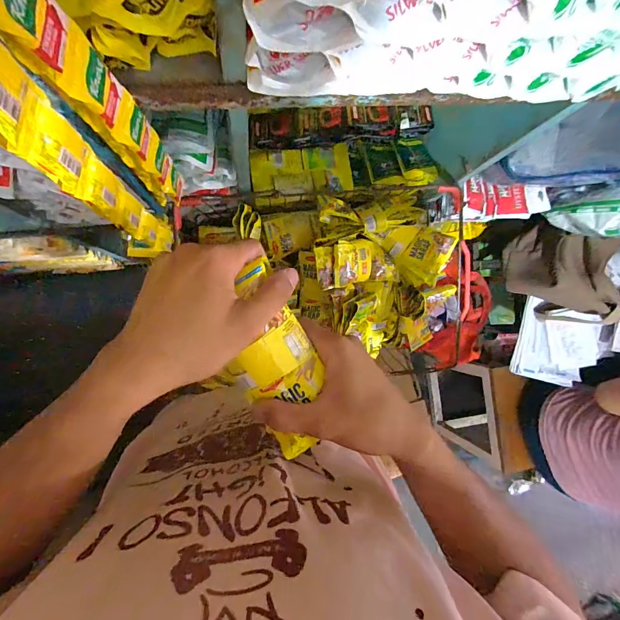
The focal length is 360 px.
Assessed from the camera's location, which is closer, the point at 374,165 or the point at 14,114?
the point at 14,114

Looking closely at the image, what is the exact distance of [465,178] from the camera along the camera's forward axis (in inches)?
22.76

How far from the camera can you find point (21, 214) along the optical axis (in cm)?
53.7

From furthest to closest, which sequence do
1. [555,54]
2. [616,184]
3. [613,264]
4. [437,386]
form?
[437,386] → [613,264] → [616,184] → [555,54]

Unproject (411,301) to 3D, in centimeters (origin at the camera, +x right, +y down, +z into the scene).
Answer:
(17.9, -1.5, 63.7)

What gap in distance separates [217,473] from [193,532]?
0.068m

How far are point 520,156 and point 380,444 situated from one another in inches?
18.12

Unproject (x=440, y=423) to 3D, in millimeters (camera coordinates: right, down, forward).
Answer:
(524, 453, 1438)

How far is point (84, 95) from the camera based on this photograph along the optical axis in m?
0.214

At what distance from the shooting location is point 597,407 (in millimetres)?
832

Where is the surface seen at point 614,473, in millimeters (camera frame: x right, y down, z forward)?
(679, 365, 800)

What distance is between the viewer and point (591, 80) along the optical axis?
0.306 metres

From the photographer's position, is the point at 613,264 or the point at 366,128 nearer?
the point at 366,128

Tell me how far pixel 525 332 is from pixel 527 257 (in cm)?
17.6

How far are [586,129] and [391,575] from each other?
1.970ft

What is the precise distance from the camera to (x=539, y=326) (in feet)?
2.756

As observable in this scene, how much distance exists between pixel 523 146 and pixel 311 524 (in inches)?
21.22

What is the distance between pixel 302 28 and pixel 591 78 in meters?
0.259

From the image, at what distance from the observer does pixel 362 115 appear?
593mm

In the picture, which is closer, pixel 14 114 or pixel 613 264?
pixel 14 114

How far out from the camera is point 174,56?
269mm

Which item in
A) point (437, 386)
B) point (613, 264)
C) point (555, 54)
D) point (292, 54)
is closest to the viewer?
point (292, 54)

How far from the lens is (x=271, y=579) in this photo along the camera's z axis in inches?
7.79
